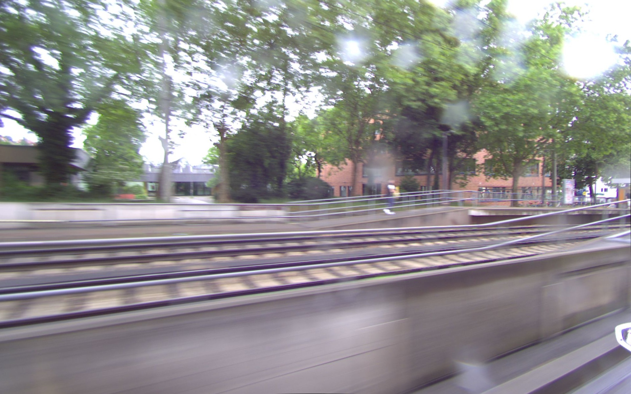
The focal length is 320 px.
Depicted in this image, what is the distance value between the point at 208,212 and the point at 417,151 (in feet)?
60.9

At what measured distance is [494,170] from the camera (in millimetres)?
39349

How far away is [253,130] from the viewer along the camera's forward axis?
25.4 meters

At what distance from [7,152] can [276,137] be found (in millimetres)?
23966

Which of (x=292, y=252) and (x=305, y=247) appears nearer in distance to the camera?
(x=292, y=252)

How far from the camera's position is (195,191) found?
6017 centimetres

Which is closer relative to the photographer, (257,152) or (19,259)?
(19,259)

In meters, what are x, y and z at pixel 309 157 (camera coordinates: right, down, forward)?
(-1.40, -6.98, 55.77)

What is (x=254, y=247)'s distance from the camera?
27.8 ft

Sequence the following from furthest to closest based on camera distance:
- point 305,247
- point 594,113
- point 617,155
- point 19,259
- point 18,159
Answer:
point 617,155 > point 18,159 > point 594,113 > point 305,247 > point 19,259

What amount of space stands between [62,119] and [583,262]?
29305 millimetres

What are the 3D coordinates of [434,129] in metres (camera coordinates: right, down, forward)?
(7.90, -4.52, 21.83)

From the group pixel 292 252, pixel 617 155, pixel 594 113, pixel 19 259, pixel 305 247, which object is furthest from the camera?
pixel 617 155

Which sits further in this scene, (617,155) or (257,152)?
(617,155)

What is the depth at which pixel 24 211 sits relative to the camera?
959 centimetres

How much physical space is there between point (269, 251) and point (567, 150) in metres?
37.1

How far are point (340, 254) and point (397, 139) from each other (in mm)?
18680

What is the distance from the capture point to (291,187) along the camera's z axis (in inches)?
1017

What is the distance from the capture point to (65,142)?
2367 centimetres

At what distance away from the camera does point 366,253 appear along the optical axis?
827 cm

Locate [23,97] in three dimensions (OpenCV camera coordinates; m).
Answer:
(-16.04, -5.36, 17.63)

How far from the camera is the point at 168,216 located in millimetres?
11550

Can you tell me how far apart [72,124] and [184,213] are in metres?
18.6
